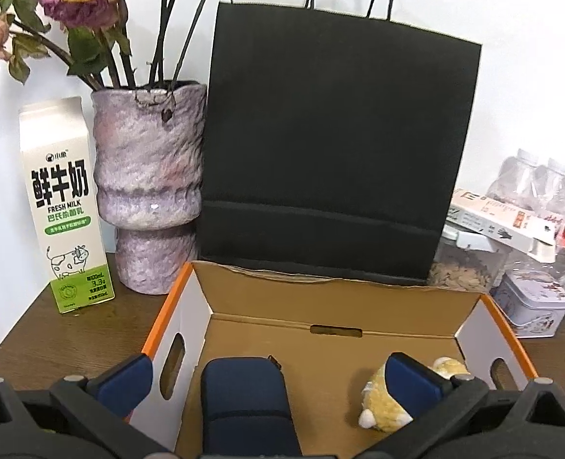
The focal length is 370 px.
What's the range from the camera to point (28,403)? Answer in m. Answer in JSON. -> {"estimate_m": 0.070}
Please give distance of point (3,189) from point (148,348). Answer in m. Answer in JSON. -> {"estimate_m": 0.461}
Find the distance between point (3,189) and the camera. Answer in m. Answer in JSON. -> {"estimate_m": 0.473}
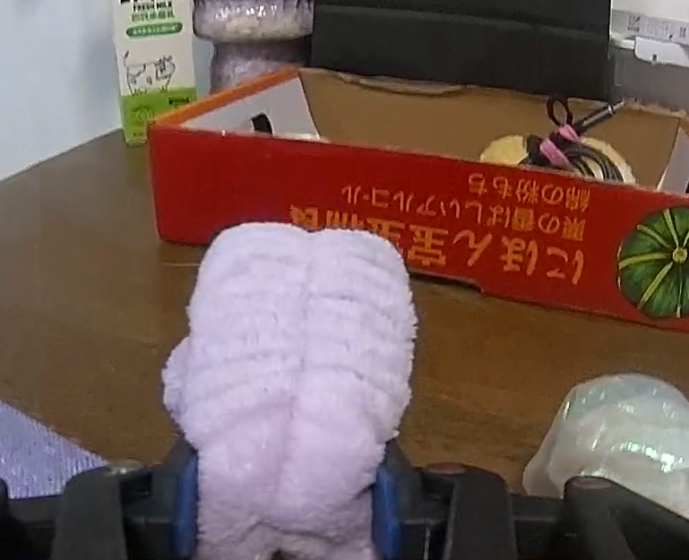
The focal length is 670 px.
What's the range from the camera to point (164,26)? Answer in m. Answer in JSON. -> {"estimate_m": 0.550}
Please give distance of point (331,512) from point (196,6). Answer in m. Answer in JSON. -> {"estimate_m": 0.552}
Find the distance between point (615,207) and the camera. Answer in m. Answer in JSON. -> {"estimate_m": 0.289}
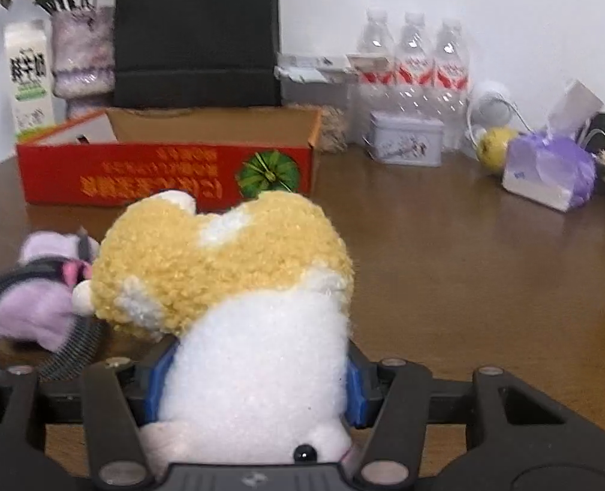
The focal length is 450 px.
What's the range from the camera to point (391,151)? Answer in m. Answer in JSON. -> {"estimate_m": 0.613}
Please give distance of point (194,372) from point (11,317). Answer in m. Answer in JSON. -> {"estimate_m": 0.169}
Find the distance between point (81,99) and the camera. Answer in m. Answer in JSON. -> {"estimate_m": 0.622}
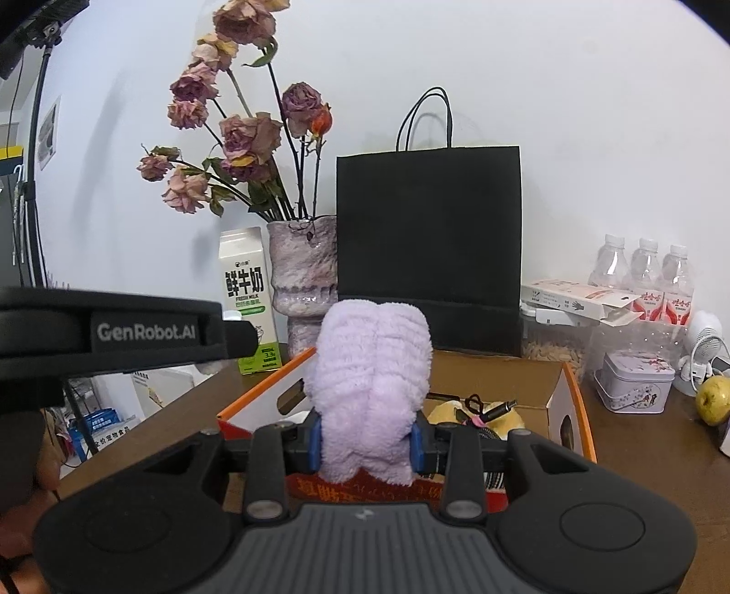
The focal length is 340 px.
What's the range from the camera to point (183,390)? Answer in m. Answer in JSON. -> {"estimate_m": 0.911}
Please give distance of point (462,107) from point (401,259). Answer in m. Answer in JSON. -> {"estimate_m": 0.272}
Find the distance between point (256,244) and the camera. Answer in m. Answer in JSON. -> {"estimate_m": 0.491}
